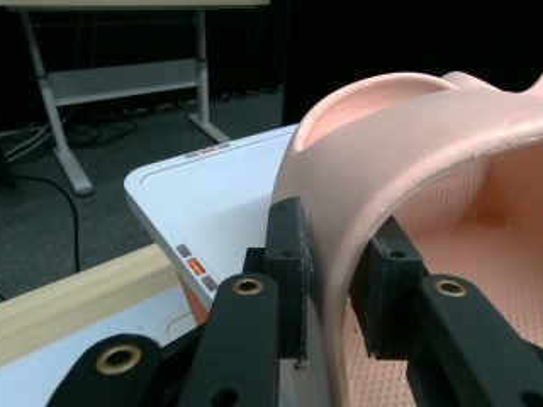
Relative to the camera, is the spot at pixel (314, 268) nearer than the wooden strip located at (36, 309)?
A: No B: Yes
B
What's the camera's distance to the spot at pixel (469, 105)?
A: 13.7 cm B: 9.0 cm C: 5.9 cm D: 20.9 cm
B
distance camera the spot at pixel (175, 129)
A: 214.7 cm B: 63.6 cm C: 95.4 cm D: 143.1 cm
A
